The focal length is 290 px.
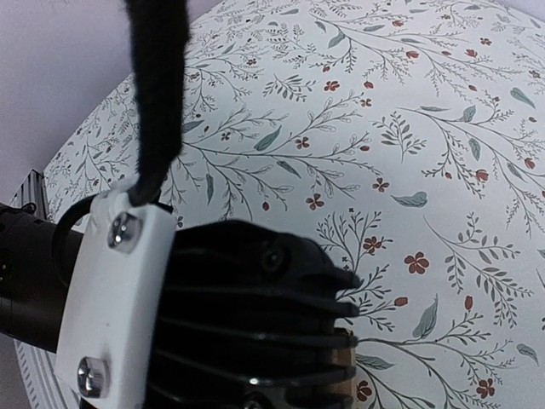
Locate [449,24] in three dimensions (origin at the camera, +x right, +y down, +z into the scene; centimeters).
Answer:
(22.8, -23.1, 28.0)

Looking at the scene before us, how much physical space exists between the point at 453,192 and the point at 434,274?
0.219ft

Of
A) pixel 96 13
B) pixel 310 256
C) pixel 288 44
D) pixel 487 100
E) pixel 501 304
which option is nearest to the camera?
pixel 310 256

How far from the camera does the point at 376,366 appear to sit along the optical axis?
0.533 feet

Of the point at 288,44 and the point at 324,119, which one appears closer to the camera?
the point at 324,119

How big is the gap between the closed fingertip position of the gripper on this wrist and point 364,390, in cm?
11.2

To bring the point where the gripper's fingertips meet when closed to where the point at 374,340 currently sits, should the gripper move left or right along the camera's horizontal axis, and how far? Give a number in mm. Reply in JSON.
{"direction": "right", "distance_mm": 66}

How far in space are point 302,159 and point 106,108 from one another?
15.77 inches

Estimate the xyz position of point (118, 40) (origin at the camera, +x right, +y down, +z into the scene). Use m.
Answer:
(-0.307, -0.322, 0.458)

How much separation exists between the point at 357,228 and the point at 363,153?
0.068 metres

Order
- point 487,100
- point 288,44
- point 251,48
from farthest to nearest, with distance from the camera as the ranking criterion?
1. point 251,48
2. point 288,44
3. point 487,100

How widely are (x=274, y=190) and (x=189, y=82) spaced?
0.241 metres

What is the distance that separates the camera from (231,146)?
291mm

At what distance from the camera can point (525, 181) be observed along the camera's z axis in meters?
0.176

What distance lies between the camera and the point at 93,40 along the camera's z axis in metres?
0.424

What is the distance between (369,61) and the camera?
28.7 centimetres

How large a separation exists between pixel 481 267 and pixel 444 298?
36 millimetres

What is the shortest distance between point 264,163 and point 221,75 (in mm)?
174

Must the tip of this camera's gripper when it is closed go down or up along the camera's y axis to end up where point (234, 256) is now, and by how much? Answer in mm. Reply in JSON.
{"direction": "up", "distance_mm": 45}

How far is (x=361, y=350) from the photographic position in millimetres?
171

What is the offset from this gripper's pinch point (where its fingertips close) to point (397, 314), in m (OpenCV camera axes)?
(0.082, 0.023, 0.081)

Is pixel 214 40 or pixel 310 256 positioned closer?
pixel 310 256

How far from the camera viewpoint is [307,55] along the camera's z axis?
12.71 inches

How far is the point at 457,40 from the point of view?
0.263m

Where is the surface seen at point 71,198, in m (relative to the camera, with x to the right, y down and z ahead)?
(-0.302, -0.007, 0.361)

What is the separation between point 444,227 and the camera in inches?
7.40

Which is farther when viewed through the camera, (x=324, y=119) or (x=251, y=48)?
(x=251, y=48)
